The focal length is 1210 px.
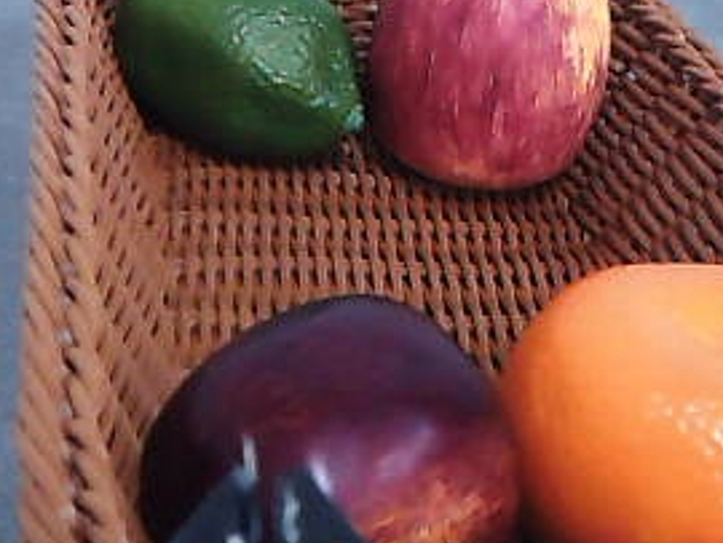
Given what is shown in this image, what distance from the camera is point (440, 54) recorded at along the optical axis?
339 millimetres

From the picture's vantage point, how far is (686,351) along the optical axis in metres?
0.233

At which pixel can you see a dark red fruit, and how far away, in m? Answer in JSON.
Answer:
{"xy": [352, 421], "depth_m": 0.204}

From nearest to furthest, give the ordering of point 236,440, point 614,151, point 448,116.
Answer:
point 236,440, point 448,116, point 614,151

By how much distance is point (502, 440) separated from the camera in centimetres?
22.0

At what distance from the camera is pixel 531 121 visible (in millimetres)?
343

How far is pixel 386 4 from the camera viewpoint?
35.5 centimetres

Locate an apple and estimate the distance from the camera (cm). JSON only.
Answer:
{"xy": [488, 68], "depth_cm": 33.6}

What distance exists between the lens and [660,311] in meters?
0.244

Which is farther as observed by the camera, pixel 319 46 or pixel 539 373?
pixel 319 46

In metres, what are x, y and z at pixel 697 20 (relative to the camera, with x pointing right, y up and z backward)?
(0.150, 0.113, -0.555)

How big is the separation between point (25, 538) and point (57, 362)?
1.48 inches

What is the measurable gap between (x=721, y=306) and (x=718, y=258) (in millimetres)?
84

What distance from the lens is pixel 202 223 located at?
13.49 inches

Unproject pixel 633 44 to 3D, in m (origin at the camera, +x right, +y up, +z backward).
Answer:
(0.085, 0.072, -0.388)

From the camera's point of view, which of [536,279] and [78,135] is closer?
[78,135]

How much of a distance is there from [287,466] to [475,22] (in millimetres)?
175

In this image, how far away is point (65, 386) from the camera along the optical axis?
206 mm

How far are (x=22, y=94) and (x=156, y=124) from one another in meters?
0.060
